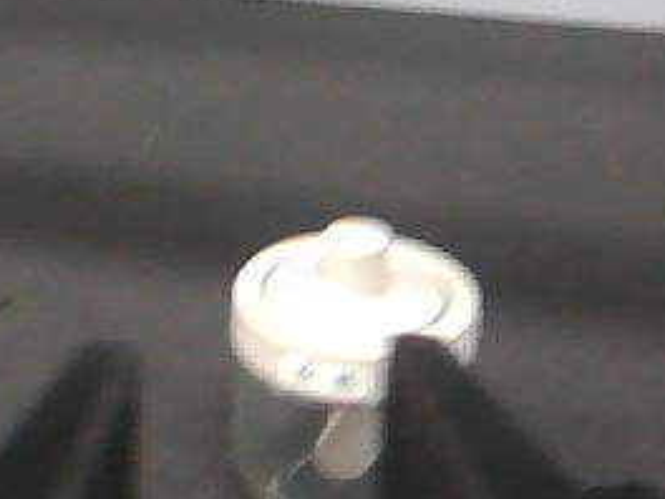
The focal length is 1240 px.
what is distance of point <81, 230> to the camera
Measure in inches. 24.2 in
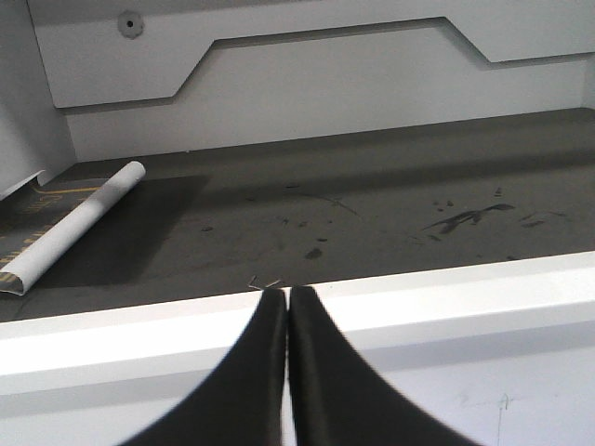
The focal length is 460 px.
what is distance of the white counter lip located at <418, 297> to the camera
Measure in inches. 14.5 in
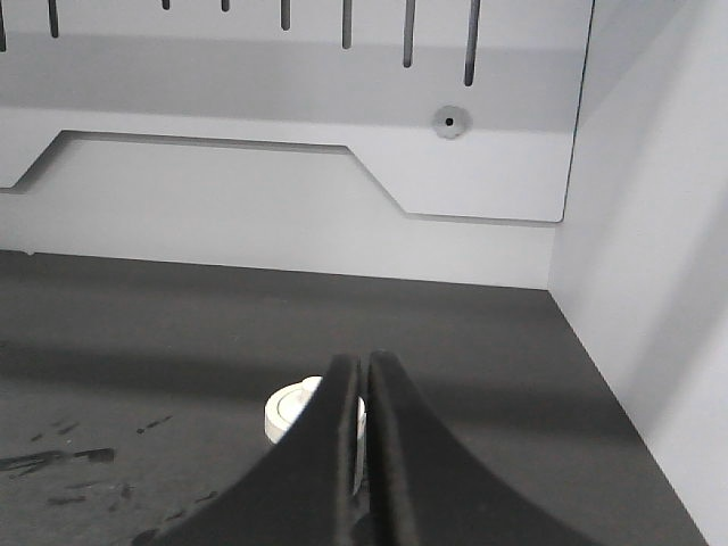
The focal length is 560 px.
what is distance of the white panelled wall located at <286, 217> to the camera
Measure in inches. 39.5 in
